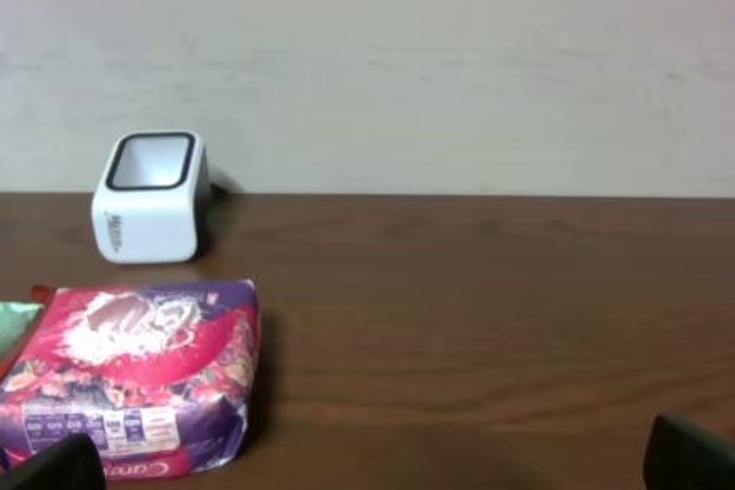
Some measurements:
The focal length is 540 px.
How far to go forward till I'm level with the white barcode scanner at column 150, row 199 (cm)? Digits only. 37.3
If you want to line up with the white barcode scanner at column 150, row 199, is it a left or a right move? left
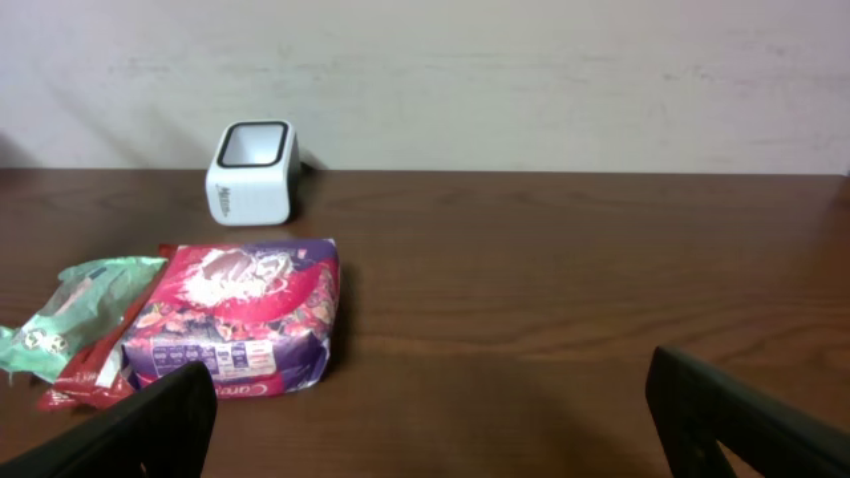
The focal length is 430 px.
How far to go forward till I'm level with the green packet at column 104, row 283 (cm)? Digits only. 21.3
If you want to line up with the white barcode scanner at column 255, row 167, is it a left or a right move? left
